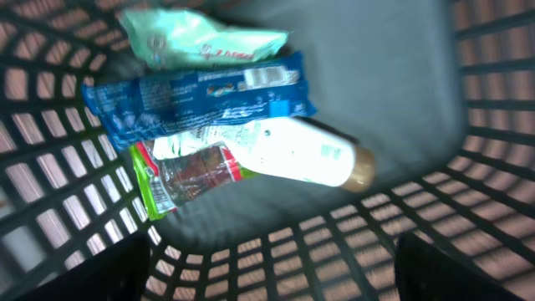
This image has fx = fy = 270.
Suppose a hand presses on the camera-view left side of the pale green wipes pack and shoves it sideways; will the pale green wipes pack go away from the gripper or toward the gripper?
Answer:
Toward the gripper.
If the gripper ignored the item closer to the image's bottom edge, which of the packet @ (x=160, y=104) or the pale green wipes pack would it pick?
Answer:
The pale green wipes pack.
